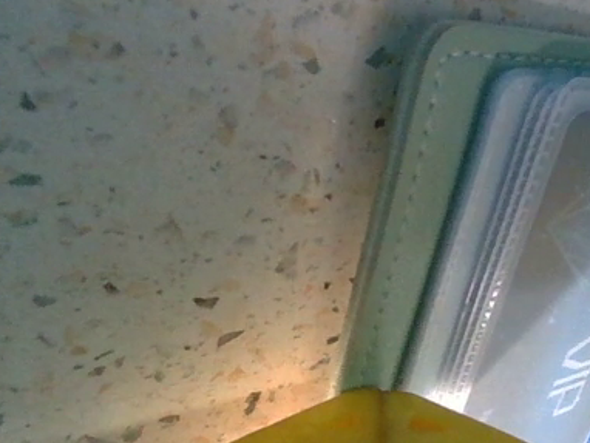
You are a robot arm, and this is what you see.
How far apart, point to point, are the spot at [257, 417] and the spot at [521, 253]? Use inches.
Close to 1.9 in.

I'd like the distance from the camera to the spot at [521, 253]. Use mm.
85 mm from the camera.

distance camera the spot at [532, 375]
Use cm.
10.4 cm, roughly.

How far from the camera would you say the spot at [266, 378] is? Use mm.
I'd estimate 91 mm.

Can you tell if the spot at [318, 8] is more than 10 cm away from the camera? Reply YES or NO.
NO

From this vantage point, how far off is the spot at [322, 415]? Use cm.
Roughly 8.2 cm.

